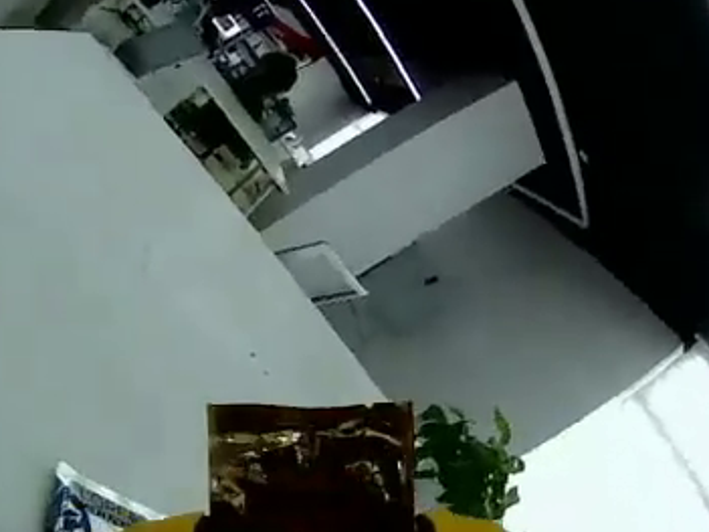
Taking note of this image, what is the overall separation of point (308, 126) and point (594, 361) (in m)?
4.945

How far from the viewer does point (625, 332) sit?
255.2 centimetres

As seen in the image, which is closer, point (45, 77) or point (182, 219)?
point (45, 77)

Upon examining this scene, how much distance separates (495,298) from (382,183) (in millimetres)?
1291

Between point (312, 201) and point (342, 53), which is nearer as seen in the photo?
point (312, 201)

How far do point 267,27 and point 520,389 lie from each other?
465.8 cm

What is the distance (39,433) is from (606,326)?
3197 mm

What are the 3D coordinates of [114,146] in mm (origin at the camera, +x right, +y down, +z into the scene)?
(-391, -213, 614)

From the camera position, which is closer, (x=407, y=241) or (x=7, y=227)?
(x=7, y=227)

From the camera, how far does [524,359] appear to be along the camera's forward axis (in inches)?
110.60

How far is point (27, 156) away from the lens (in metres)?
0.374

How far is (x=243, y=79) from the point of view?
390.1 centimetres

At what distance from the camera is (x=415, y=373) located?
314.4 cm

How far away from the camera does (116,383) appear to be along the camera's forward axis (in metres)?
0.337

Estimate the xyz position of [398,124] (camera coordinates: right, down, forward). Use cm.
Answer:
(35.7, -109.0, 315.5)

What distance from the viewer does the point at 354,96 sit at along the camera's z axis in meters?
6.035

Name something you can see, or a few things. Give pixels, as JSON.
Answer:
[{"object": "big bright window", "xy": [697, 488]}, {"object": "crinkled gold foil sachet", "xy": [310, 498]}]

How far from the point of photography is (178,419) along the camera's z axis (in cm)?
39.5
